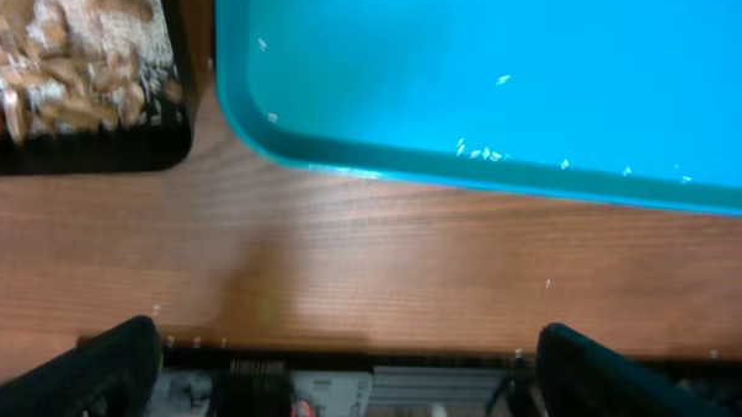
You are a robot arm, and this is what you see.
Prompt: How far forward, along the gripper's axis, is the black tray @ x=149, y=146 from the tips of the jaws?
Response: 14.9 cm ahead.

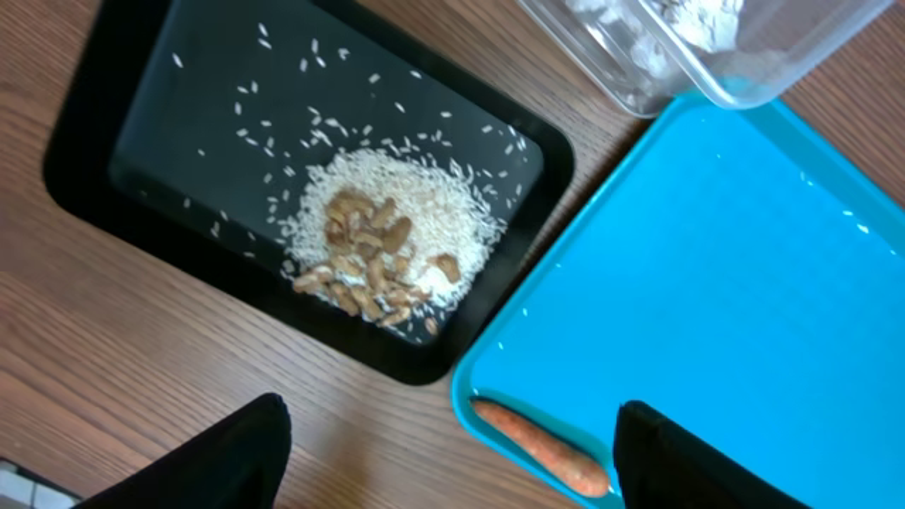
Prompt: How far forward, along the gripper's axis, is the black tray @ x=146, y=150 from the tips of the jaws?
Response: 22.6 cm ahead.

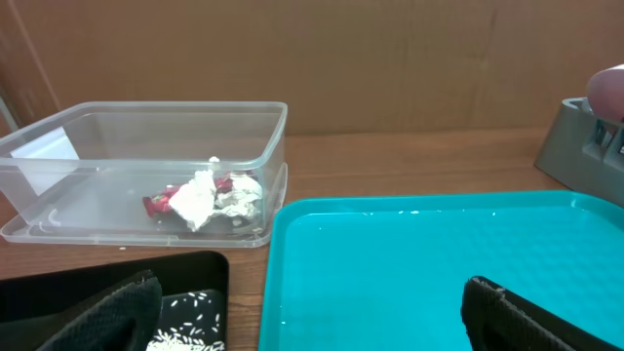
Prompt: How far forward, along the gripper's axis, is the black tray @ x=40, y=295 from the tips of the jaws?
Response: 12.6 cm ahead.

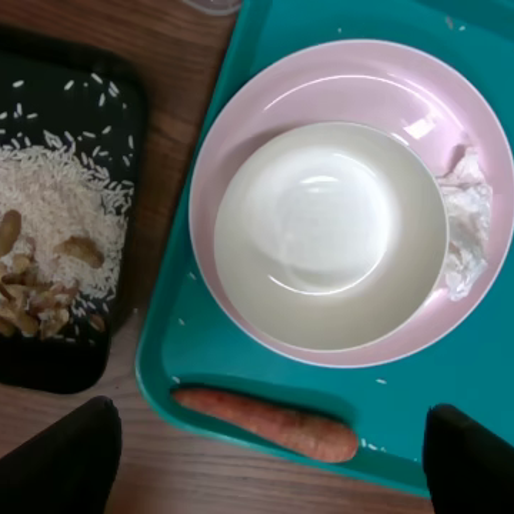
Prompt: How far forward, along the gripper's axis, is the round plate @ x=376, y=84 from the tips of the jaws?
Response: 20.3 cm ahead.

